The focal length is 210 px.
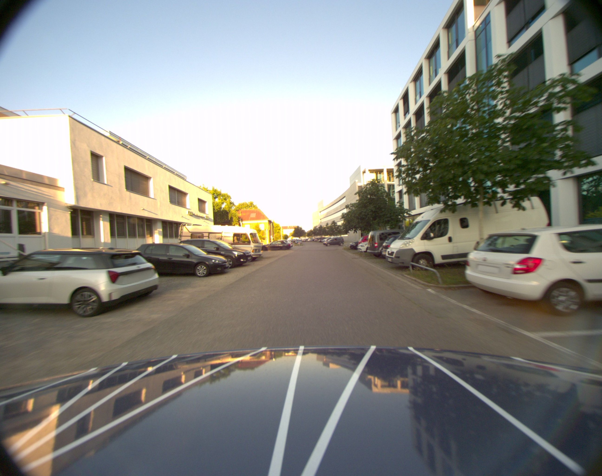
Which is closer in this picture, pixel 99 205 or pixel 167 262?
pixel 167 262

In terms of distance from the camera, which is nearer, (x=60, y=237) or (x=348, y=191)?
(x=60, y=237)

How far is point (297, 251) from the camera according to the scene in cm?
2597

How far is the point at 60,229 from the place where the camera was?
10.9 m

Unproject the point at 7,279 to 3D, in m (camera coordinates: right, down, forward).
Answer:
(-6.47, 0.85, 4.63)

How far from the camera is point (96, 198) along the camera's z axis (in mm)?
12570

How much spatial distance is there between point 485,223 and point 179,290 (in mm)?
11390

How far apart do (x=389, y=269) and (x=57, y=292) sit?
35.6ft

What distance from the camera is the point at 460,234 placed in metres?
7.87

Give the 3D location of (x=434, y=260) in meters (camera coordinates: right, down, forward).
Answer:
(4.99, 0.77, 7.98)

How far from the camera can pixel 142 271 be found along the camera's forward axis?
5625mm

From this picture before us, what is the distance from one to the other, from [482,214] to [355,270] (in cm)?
549

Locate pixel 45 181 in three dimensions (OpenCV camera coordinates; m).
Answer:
(-12.47, -2.87, 10.27)

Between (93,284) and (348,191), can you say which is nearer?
(93,284)

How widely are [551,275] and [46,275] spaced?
34.3 feet

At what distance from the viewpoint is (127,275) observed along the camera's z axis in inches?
202

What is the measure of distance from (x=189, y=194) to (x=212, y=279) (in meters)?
18.4

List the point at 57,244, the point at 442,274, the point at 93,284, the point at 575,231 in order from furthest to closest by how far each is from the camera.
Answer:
the point at 57,244 → the point at 575,231 → the point at 442,274 → the point at 93,284

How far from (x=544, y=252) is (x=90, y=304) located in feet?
28.7

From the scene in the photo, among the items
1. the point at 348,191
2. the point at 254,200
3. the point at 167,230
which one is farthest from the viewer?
the point at 254,200

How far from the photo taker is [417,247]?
804cm

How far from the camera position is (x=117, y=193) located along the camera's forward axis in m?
14.1

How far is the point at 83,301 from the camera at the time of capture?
4.48 metres
